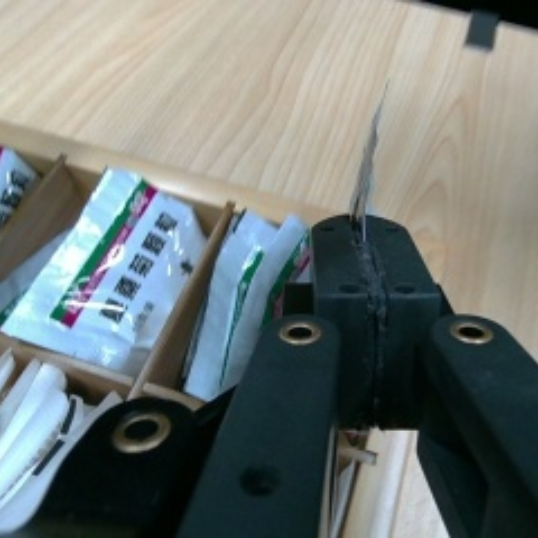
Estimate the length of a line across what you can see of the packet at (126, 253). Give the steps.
Real size ≈ 6.3 cm
Opposite edges: (67, 352), (163, 195)
Apparent size = √((163 − 67)² + (352 − 195)²) = 184 px
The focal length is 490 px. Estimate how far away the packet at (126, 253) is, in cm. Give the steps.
Distance from the camera = focal length × real size / apparent size = 490 × 6.3 / 184 = 16.8 cm
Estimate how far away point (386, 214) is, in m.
0.275
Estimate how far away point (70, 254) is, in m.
0.160
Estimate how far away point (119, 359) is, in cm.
15.3
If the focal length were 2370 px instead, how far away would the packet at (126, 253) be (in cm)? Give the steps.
Distance from the camera = focal length × real size / apparent size = 2370 × 6.3 / 184 = 81.1 cm
